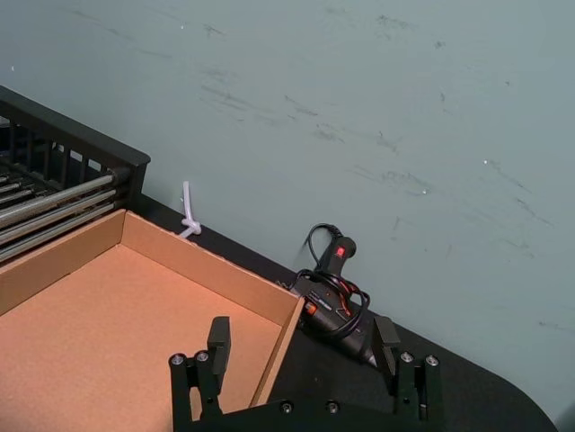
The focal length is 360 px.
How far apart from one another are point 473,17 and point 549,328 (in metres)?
0.32

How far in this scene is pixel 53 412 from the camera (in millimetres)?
212

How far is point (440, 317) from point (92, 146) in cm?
41.6

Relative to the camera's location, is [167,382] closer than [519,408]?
Yes

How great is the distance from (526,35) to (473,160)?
0.363ft

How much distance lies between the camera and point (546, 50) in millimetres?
298

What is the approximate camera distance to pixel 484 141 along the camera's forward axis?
0.33m

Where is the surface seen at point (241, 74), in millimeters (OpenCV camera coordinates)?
(-53, -160, 383)

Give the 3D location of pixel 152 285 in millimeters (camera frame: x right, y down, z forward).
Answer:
(-129, 60, 330)

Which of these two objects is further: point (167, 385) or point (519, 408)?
point (519, 408)

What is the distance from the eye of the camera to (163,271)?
352 millimetres

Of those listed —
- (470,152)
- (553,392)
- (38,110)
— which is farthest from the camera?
(553,392)

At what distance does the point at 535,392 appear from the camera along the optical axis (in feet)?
1.33

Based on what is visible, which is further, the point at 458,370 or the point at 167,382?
the point at 458,370

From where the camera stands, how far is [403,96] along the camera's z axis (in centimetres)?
34.2

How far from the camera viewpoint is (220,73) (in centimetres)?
39.0

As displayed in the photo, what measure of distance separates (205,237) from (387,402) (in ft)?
0.87

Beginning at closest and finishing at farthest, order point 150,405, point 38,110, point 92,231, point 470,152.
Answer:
point 150,405
point 92,231
point 470,152
point 38,110

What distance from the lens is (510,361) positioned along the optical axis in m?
0.40

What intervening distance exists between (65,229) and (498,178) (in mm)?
394

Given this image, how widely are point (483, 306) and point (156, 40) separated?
0.47m

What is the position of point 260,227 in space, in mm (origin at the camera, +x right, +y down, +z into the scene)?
(-37, 7, 439)

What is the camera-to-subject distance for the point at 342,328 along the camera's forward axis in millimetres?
331
